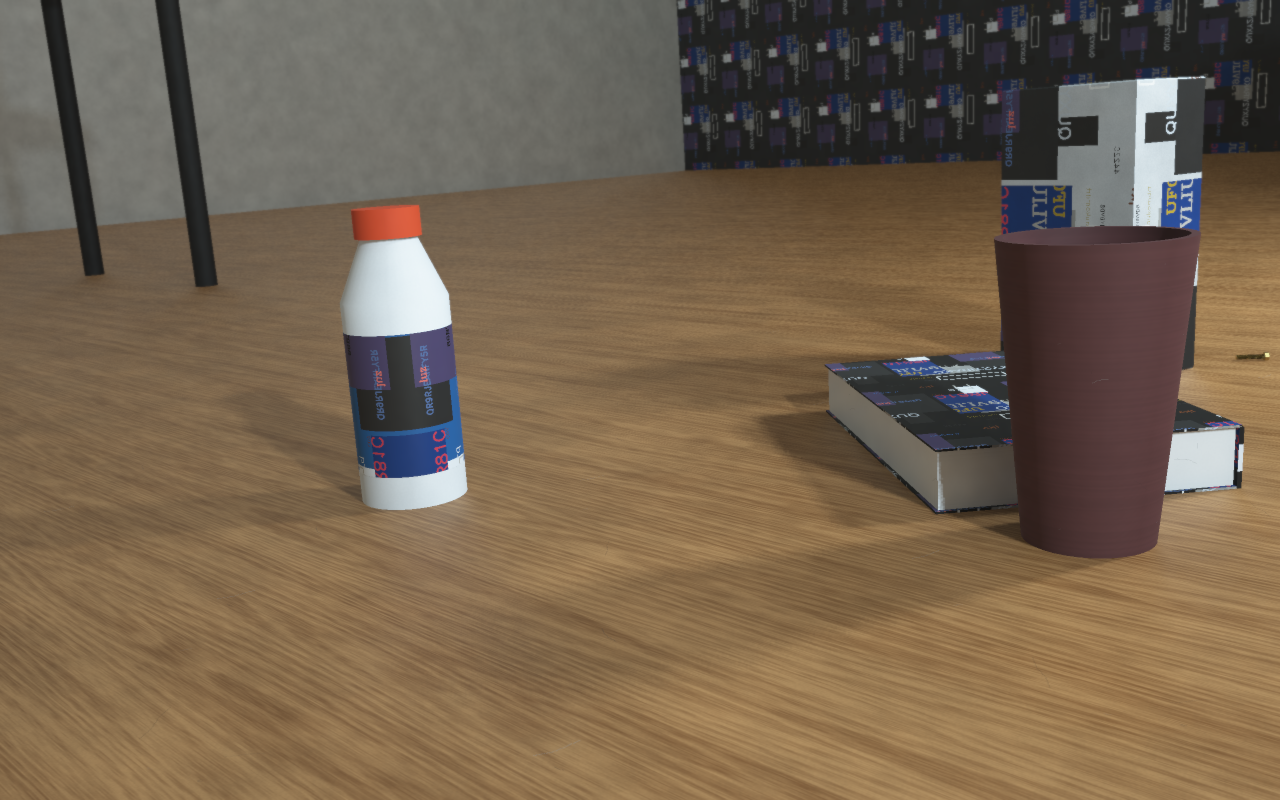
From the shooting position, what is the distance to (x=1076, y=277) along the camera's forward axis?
0.399 meters

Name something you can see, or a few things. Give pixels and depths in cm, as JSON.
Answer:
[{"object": "cup", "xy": [1094, 379], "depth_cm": 40.7}]

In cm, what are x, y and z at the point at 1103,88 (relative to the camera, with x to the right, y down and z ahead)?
(26.2, -17.6, 67.1)

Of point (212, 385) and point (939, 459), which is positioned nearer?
point (939, 459)

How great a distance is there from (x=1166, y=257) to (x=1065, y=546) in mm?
108

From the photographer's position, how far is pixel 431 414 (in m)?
0.531

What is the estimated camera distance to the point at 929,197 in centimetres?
241.6

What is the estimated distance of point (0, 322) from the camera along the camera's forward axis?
130.8 centimetres

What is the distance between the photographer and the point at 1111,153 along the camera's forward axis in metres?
0.674

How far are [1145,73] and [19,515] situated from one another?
3799 millimetres

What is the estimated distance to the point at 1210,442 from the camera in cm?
49.0

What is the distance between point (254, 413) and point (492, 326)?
33.1 centimetres

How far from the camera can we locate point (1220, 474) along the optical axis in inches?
19.43

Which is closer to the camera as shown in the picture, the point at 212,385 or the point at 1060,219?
the point at 1060,219

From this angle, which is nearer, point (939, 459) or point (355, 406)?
point (939, 459)

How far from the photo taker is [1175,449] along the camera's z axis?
1.606 feet

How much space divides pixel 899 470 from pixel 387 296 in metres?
0.240

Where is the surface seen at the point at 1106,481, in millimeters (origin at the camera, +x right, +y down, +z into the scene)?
(164, 29, 417)
